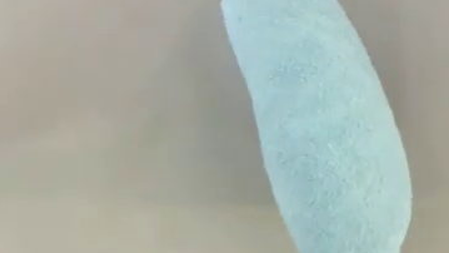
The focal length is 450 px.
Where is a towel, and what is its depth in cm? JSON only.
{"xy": [330, 144], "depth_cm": 18.4}
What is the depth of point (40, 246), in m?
0.40
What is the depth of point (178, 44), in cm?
33.6
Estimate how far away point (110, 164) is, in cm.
36.7
